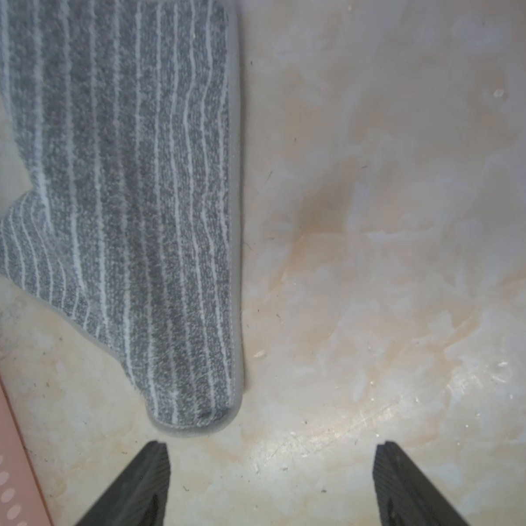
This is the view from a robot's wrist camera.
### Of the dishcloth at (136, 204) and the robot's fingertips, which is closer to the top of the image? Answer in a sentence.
The dishcloth at (136, 204) is closer to the top edge than the robot's fingertips.

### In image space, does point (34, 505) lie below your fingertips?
Yes.

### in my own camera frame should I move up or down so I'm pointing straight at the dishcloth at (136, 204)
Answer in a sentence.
To line up on the dishcloth at (136, 204), the camera view shows the gripper should go up.

